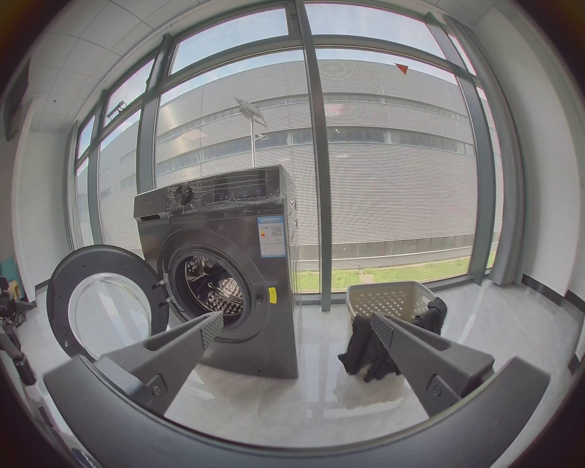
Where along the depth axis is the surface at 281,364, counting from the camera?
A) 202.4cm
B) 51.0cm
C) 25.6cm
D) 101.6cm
B
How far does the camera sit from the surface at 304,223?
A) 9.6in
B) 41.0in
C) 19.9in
B
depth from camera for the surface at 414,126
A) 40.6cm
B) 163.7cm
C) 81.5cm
C
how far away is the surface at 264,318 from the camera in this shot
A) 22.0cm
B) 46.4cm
B
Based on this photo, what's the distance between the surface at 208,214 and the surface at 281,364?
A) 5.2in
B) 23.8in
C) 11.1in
B
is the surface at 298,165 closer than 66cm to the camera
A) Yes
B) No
B
